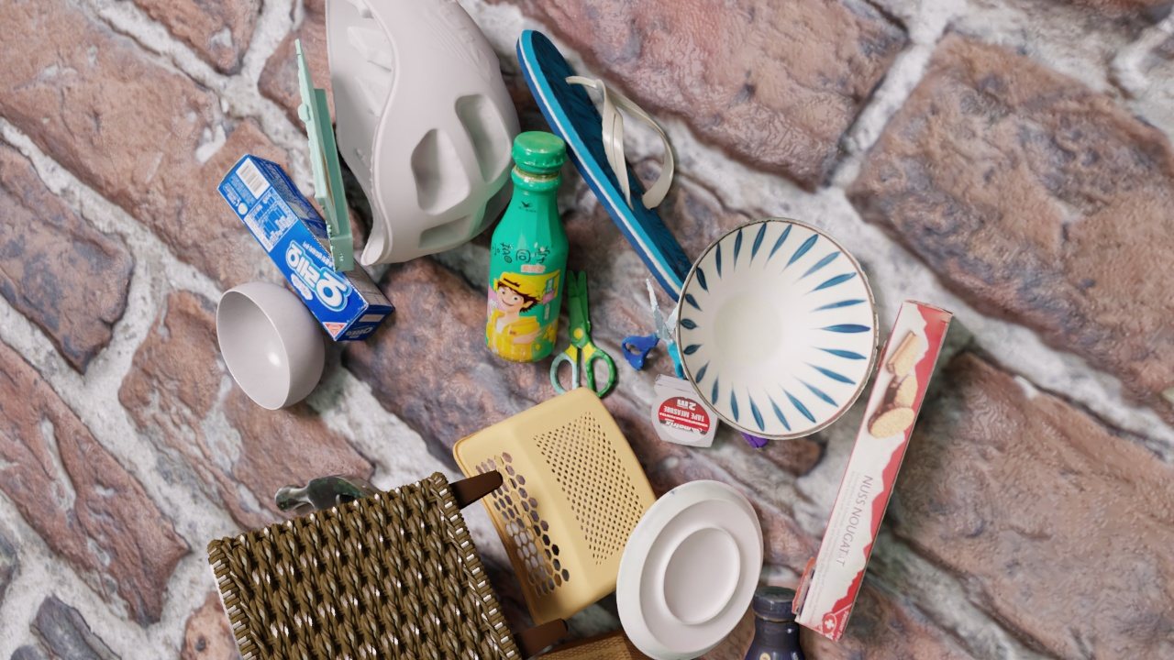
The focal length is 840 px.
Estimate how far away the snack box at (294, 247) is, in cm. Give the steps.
Edges: (236, 163), (371, 333)
Real size parallel to the image plane: about 23.0 cm
Apparent size = sqrt((371 - 236)^2 + (333 - 163)^2) = 217 px
Depth = focal length * real size / apparent size = 840 * 23.0 / 217 = 89.0 cm
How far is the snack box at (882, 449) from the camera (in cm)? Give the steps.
Edges: (929, 304), (813, 630)
Real size parallel to the image plane: about 28.0 cm
Apparent size = sqrt((929 - 813)^2 + (630 - 304)^2) = 346 px
Depth = focal length * real size / apparent size = 840 * 28.0 / 346 = 68.0 cm
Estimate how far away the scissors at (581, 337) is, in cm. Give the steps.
Edges: (584, 271), (575, 388)
Real size parallel to the image plane: about 11.3 cm
Apparent size = sqrt((584 - 575)^2 + (388 - 271)^2) = 117 px
Depth = focal length * real size / apparent size = 840 * 11.3 / 117 = 81.1 cm
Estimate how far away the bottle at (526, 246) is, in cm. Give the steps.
Edges: (545, 132), (516, 362)
Real size parallel to the image plane: about 20.5 cm
Apparent size = sqrt((545 - 516)^2 + (362 - 132)^2) = 232 px
Depth = focal length * real size / apparent size = 840 * 20.5 / 232 = 74.2 cm
